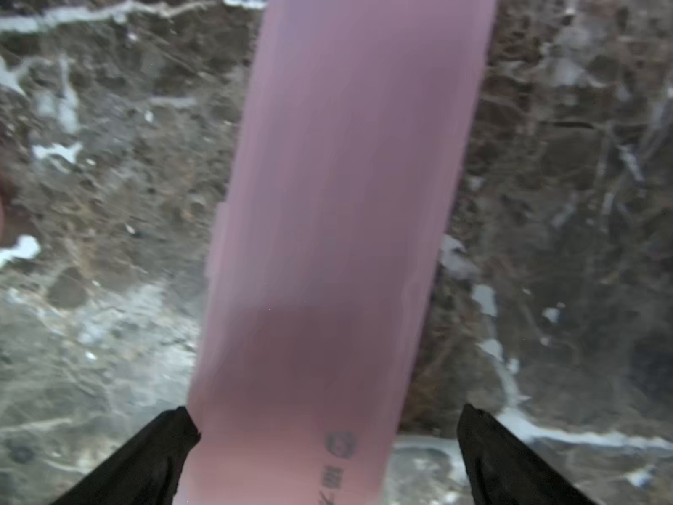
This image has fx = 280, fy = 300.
- Next, the distance between point (414, 449) and point (259, 24).
(A) 9.7 cm
(B) 29.7 cm
(C) 52.0 cm
(D) 16.9 cm
- (D) 16.9 cm
- quick q: point (414, 449) under 8.9 cm from the cam?
(A) Yes
(B) No
- (B) No
- What depth does the camera see point (133, 172) at?
(A) 10.7 cm
(B) 4.6 cm
(C) 7.0 cm
(D) 16.4 cm
- (A) 10.7 cm
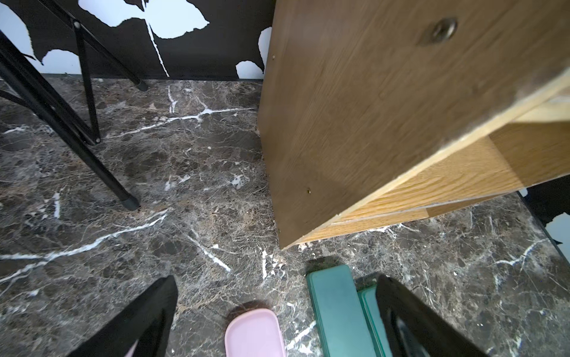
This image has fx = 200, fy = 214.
- Next, the distance between point (197, 191) and point (264, 33).
(A) 22.7 cm
(B) 53.2 cm
(C) 34.8 cm
(D) 81.5 cm
- (C) 34.8 cm
- quick q: point (153, 115) under 84 cm from the cam?
(A) Yes
(B) No
- (A) Yes
- What depth does the camera see point (154, 119) at?
(A) 39.4 cm
(B) 18.2 cm
(C) 8.4 cm
(D) 3.9 cm
- (A) 39.4 cm
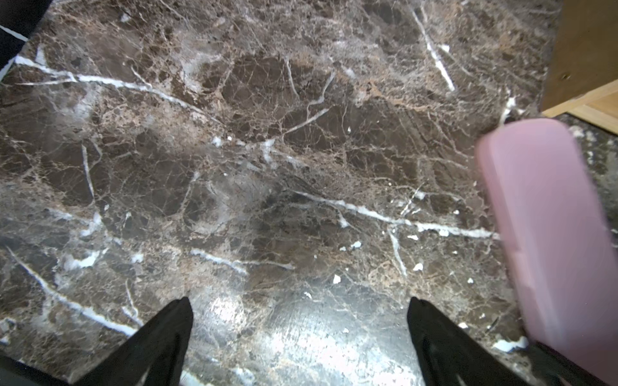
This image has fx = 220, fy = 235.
- Next, the distance between point (436, 367) and point (376, 102).
(A) 10.9 cm
(B) 29.5 cm
(C) 6.6 cm
(D) 17.9 cm
- (D) 17.9 cm
- quick q: point (165, 76) under 8 cm from the cam?
(A) Yes
(B) No
- (B) No
- What depth does the camera see point (428, 371) at?
(A) 8.3 cm
(B) 4.6 cm
(C) 1.4 cm
(D) 2.5 cm
- (A) 8.3 cm
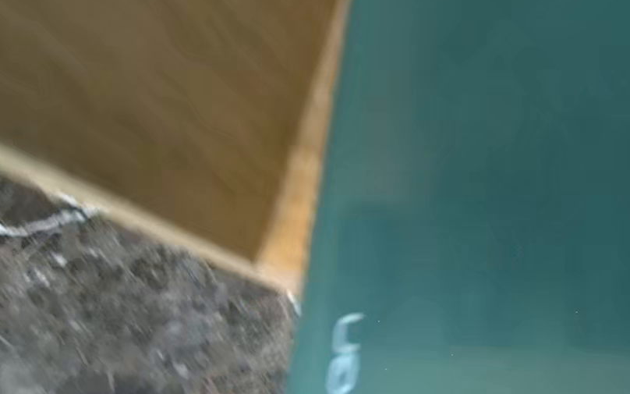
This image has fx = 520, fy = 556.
- Next, the distance between point (148, 366) and point (111, 21).
(A) 32.7 cm
(B) 57.8 cm
- (A) 32.7 cm
- quick q: point (115, 79) under 20 cm from the cam?
(A) No
(B) Yes
- (B) Yes
- What depth does the camera see point (503, 4) at?
(A) 9.4 cm
(B) 16.1 cm
- (A) 9.4 cm
